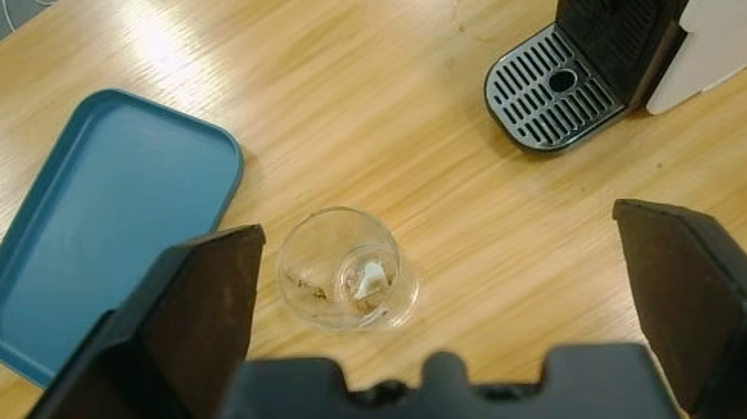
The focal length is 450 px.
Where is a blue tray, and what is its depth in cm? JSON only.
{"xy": [140, 176], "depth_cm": 37.9}
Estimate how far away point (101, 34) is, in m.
0.411
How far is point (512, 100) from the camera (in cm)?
32.4
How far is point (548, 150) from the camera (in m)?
0.316
